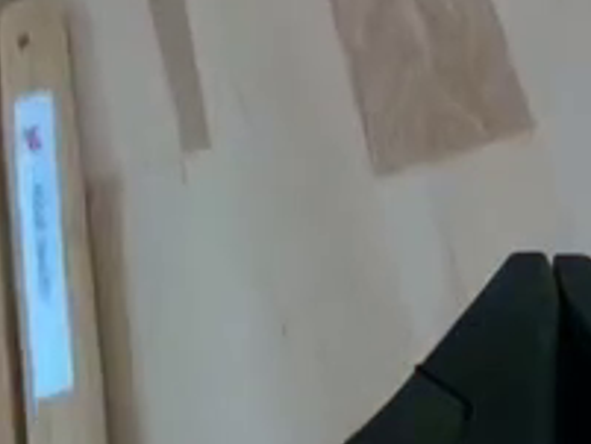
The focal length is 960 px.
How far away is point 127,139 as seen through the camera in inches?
11.56

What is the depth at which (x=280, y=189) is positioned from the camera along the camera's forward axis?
0.274 metres

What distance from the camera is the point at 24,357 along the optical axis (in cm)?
28.2

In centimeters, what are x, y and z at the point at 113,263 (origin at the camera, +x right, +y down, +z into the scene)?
(-4.9, 1.1, 28.3)

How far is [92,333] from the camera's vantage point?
0.278m

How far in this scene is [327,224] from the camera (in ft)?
0.874

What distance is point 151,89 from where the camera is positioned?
0.973 ft

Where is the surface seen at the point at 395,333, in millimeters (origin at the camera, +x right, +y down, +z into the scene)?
(27, 29, 252)

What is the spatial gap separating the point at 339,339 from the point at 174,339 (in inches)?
1.79

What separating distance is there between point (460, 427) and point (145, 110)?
0.240 meters

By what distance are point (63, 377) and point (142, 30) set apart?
10.5 centimetres

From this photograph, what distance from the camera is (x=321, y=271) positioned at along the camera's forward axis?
0.863ft

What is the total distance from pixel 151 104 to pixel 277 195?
2.02 inches

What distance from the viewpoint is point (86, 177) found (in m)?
0.294

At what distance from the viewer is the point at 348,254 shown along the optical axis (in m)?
0.262

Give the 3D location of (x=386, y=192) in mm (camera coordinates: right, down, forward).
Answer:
(26, -8, 264)
